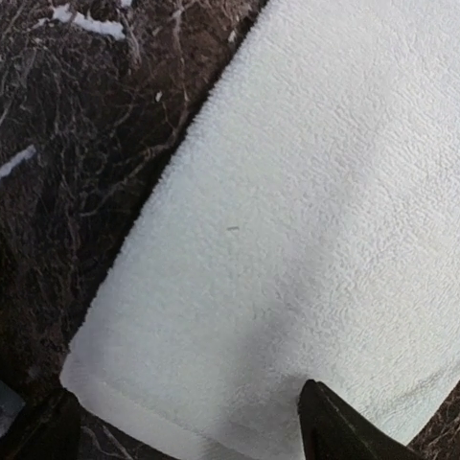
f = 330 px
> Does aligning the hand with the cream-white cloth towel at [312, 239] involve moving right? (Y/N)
Y
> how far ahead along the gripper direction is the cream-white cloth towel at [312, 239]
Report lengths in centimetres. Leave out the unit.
2.5
